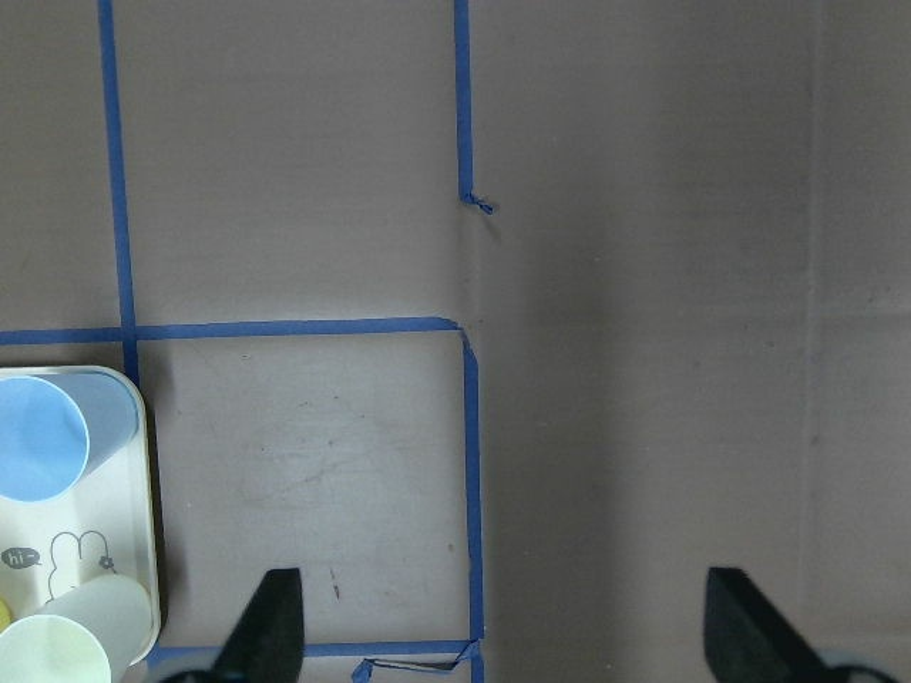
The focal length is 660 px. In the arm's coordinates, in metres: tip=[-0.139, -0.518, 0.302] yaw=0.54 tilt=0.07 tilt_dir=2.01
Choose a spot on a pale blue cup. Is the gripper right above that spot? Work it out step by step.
Pale blue cup: pixel (64, 423)
Where the gripper would land: (478, 404)
Error right in the image ≈ -0.292 m
Error up in the image ≈ -0.005 m
Image right, in the arm's axes = (cos(yaw), sin(yaw)) = (cos(0.54), sin(0.54)) = (0.858, 0.514)
Image up, in the arm's axes = (-sin(yaw), cos(yaw)) = (-0.514, 0.858)
Move = error right × image right + error up × image up = -0.292 × (0.858, 0.514) + (-0.005) × (-0.514, 0.858) = (-0.248, -0.154) m
Target = tip + move = (-0.139, -0.518) + (-0.248, -0.154) = (-0.387, -0.672) m
Length of the move = √((-0.248)² + (-0.154)²) = 0.292 m
Lined up (within 0.02 m)? 0.292 ≥ 0.02, so no
